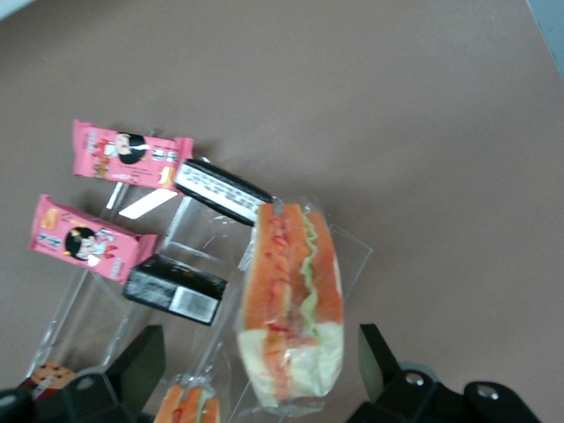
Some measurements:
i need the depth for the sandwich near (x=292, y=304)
6.4 inches
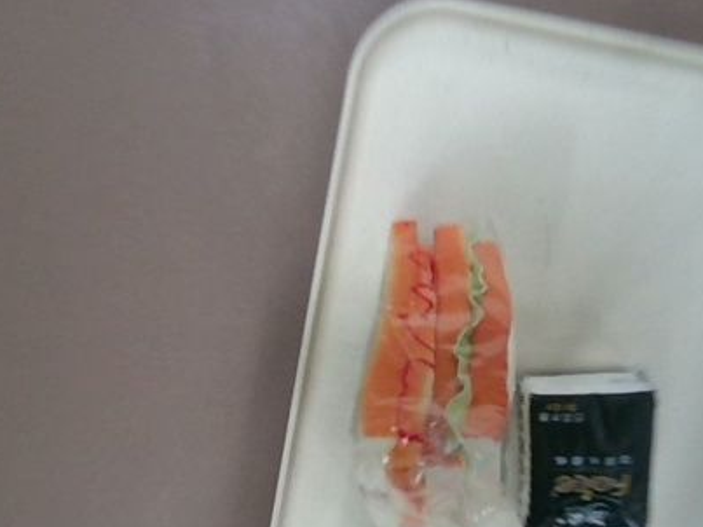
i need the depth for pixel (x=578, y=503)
10.9 inches
